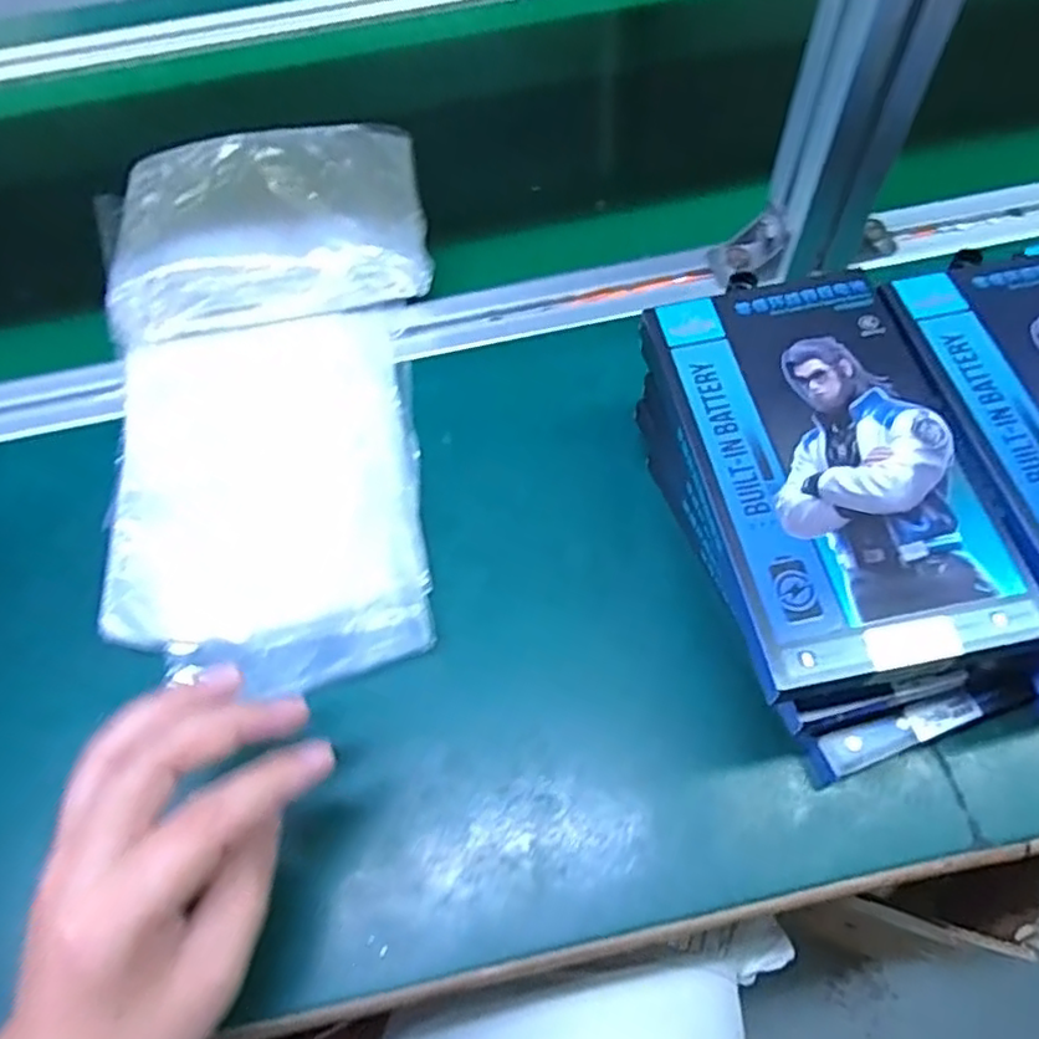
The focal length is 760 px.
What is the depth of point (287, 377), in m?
0.377
